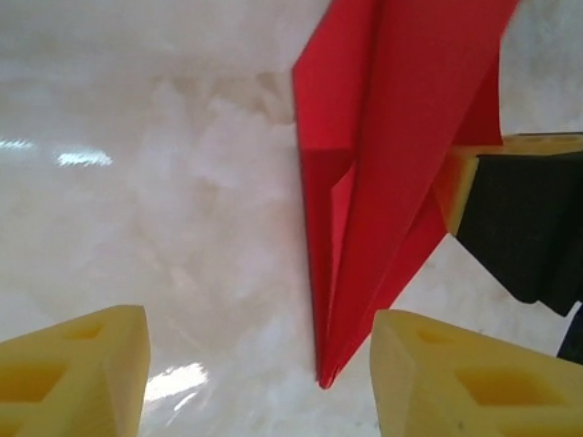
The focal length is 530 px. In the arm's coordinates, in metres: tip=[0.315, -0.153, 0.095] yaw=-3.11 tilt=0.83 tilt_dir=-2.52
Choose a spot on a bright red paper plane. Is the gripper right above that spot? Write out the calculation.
Bright red paper plane: at (395, 71)
Going straight down, the gripper lands at: (72, 249)
Gap right in the picture: about 0.129 m
Gap up in the picture: about 0.061 m
Picture right, in the arm's axes = (cos(yaw), sin(yaw)) = (cos(-3.11), sin(-3.11)) = (-1.000, -0.032)
Picture up, in the arm's axes = (-sin(yaw), cos(yaw)) = (0.032, -1.000)
Move = gap right * picture right + gap up * picture up = 0.129 * (-1.000, -0.032) + 0.061 * (0.032, -1.000) = (-0.127, -0.065) m
Target = tip + move = (0.315, -0.153) + (-0.127, -0.065) = (0.188, -0.218) m
Length of the move = sqrt((-0.127)^2 + (-0.065)^2) = 0.143 m
Lined up (within 0.02 m)? 0.143 >= 0.02, so no
